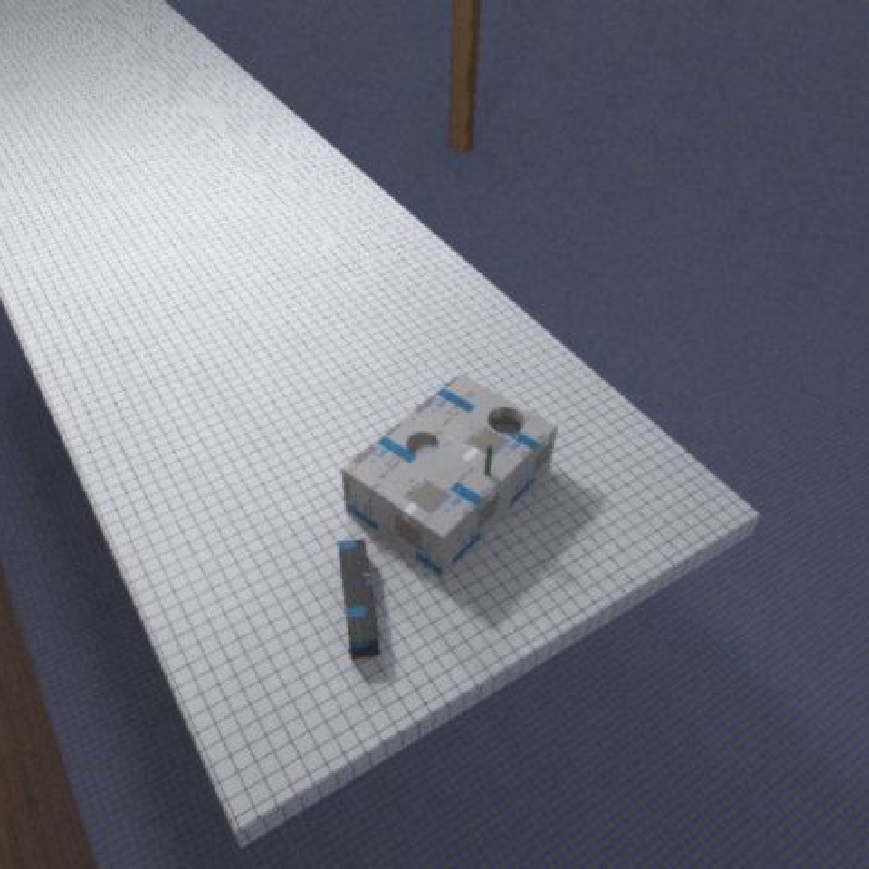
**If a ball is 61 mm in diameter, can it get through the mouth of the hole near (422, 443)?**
no

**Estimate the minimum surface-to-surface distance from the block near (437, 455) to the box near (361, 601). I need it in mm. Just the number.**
22

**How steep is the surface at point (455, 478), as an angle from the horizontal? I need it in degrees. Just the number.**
0

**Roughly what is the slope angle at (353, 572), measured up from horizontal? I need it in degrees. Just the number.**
0

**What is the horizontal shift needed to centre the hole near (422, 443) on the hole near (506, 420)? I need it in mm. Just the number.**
80

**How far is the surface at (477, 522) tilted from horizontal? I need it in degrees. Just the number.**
90

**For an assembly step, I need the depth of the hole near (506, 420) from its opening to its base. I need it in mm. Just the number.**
21

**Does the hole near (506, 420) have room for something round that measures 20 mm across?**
yes

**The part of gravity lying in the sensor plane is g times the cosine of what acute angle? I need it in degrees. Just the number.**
46

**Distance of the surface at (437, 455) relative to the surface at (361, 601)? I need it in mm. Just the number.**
141

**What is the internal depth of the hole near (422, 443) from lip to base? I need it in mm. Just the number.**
11

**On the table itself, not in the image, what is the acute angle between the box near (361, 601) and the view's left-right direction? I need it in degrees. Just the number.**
80

